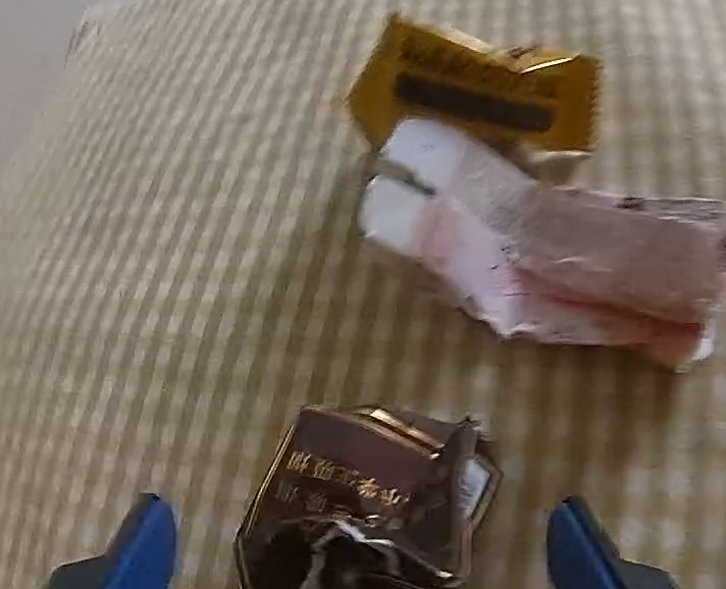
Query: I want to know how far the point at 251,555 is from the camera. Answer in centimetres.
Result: 11 centimeters
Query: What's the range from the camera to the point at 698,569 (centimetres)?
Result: 12 centimeters
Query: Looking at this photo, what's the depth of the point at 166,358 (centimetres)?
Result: 19 centimeters
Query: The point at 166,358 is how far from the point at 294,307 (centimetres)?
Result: 5 centimeters
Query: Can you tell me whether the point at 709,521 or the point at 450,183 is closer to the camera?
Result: the point at 709,521
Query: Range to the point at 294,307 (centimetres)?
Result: 19 centimeters
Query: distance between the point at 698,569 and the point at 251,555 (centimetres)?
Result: 10 centimeters
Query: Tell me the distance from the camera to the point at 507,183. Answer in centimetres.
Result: 17 centimeters
